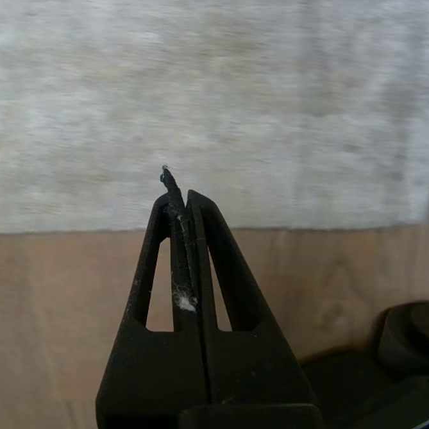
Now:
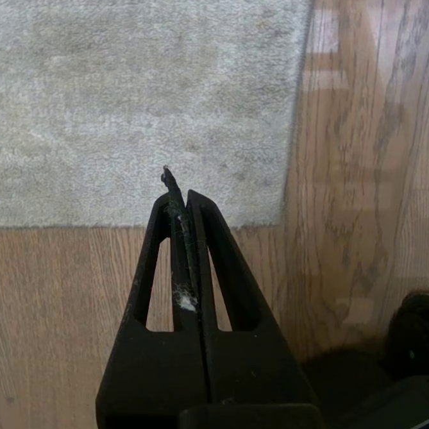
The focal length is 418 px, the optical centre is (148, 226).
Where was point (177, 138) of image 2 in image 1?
[336, 138]
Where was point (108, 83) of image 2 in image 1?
[271, 83]
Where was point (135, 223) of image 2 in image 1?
[281, 224]
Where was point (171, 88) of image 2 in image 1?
[335, 88]
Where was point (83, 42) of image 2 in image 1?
[251, 42]
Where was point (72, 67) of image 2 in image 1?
[235, 67]
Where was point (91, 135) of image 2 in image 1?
[247, 136]
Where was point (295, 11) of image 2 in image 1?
out of view
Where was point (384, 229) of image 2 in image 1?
out of view
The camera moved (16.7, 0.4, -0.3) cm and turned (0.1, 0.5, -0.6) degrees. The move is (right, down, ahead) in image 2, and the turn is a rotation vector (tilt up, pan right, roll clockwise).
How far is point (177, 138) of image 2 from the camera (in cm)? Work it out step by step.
Match in image 1: (336, 138)
Lens distortion: small
With the camera's turn undone = (336, 138) rotated by (-0.1, -0.5, 0.6) degrees = (332, 141)
Parallax in x = 332 - 177 = 155 px
Pixels from centre = 332 - 148 = 184 px
Depth = (focal length × move right - pixels from centre × move ahead) / parallax = (418 × 16.7 - 184 × (-0.3)) / 155 = (6980.6 - (-55.2)) / 155 = 7035.8 / 155 = 45.4 cm
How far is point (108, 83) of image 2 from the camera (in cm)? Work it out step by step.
Match in image 1: (271, 83)
Lens distortion: small
With the camera's turn undone = (271, 83) rotated by (-0.1, -0.5, 0.6) degrees = (268, 85)
Parallax in x = 268 - 108 = 160 px
Pixels from centre = 268 - 148 = 120 px
Depth = (focal length × move right - pixels from centre × move ahead) / parallax = (418 × 16.7 - 120 × (-0.3)) / 160 = (6980.6 - (-36)) / 160 = 7016.6 / 160 = 43.9 cm
